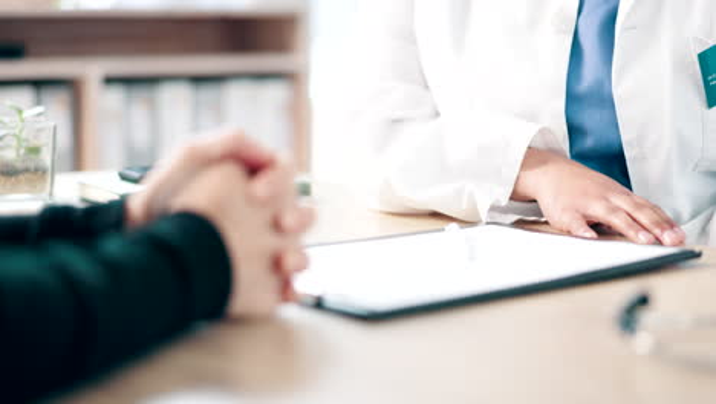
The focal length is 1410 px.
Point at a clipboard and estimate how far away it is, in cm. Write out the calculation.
Position in the image: (464, 268)
Edge pixels: (296, 280), (699, 253)
Span in the image = √((699 - 296)² + (280 - 253)²) = 404 px
Physical span ≈ 30.0 cm
Distance = focal length · physical span / span in the image = 1410 · 30.0 / 404 = 104.7 cm
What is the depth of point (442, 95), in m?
1.50
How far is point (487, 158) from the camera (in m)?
1.37
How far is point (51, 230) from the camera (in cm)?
91.8
